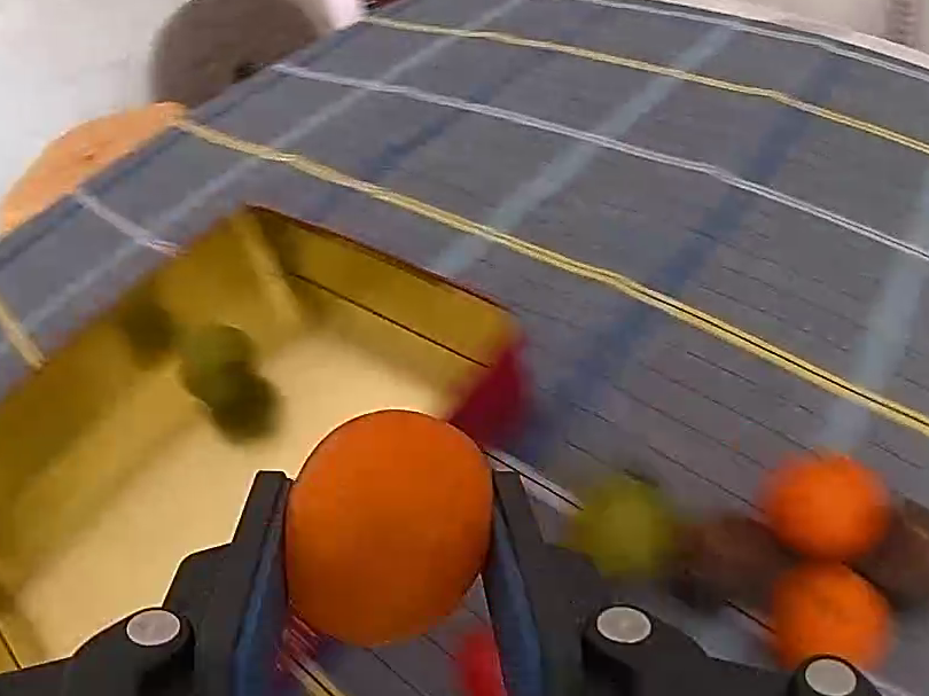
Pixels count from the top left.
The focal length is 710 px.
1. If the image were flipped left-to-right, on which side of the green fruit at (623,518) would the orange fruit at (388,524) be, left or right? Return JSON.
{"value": "right"}
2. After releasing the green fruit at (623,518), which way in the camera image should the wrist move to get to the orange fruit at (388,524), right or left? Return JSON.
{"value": "left"}
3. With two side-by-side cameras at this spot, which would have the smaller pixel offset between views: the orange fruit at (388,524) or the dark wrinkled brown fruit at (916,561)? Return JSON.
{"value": "the dark wrinkled brown fruit"}
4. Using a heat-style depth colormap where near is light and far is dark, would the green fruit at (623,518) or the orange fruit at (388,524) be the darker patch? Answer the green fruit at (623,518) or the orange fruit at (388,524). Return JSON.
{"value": "the green fruit"}
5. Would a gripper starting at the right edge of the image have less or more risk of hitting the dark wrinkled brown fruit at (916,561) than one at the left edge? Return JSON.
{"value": "more"}
